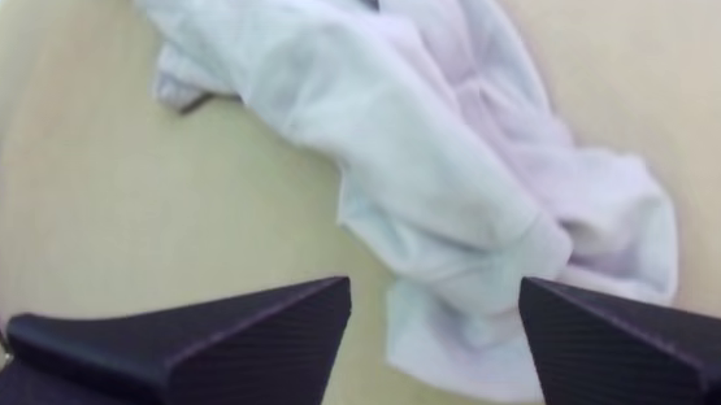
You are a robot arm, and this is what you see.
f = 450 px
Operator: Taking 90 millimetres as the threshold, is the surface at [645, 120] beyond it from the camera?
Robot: Yep
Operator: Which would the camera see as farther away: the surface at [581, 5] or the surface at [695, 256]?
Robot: surface at [581, 5]
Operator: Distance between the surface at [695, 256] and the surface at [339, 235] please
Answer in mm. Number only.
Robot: 198
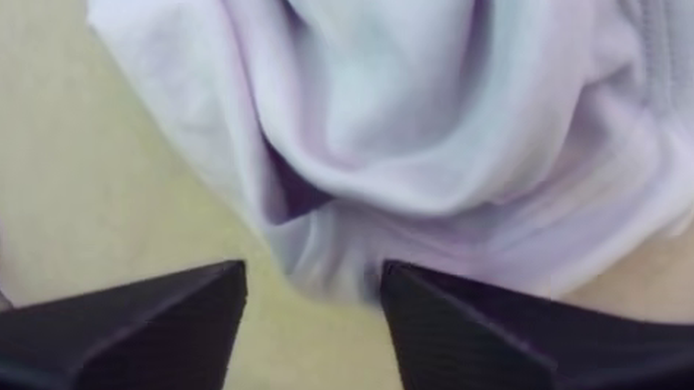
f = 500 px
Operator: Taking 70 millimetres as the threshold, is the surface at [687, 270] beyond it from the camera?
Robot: Yep
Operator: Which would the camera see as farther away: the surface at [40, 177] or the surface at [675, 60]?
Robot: surface at [40, 177]
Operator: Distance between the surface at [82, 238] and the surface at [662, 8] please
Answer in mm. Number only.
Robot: 246
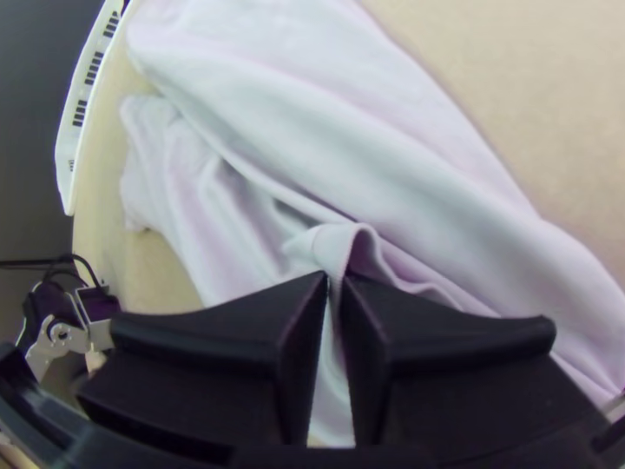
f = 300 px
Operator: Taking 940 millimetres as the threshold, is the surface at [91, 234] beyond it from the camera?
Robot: Nope
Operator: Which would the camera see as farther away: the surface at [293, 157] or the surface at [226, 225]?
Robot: surface at [226, 225]
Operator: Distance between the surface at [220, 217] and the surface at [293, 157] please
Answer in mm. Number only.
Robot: 58
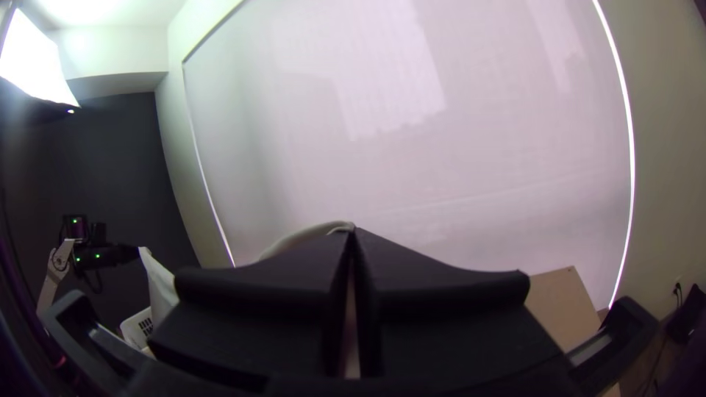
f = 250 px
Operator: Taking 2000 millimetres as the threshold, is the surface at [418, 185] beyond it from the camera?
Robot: Nope
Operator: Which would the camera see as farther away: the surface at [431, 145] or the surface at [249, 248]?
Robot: surface at [249, 248]
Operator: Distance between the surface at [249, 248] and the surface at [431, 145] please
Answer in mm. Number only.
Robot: 1015
